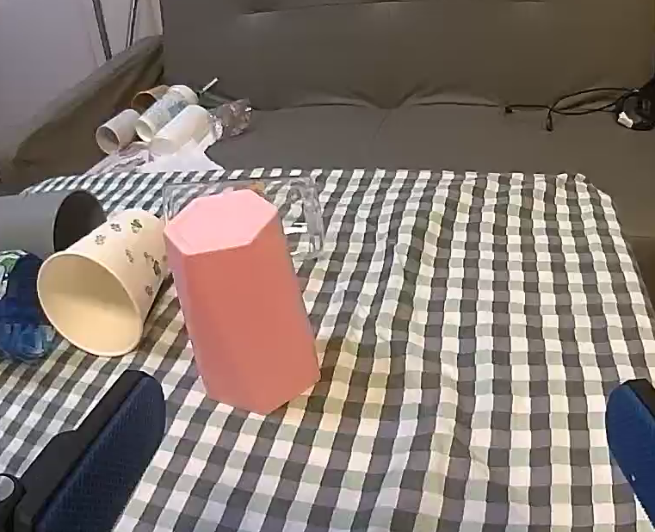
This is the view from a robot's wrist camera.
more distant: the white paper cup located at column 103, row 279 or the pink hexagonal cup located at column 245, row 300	The white paper cup.
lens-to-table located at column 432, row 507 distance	206 mm.
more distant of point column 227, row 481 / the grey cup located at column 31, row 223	The grey cup located at column 31, row 223.
